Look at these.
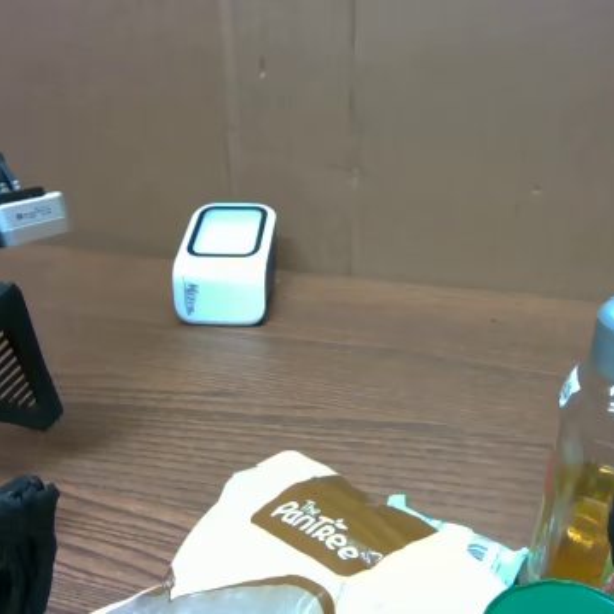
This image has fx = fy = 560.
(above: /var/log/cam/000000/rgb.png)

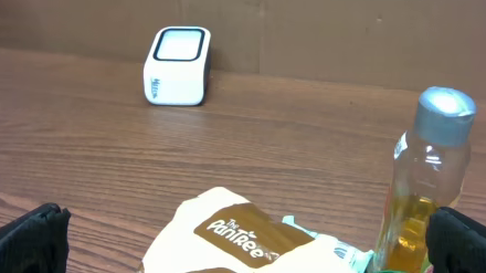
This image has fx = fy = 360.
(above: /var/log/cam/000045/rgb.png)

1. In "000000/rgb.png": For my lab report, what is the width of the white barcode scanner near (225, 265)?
9.3cm.
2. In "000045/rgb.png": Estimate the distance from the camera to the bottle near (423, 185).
21.2cm.
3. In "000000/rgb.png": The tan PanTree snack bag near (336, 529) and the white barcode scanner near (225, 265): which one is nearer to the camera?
The tan PanTree snack bag.
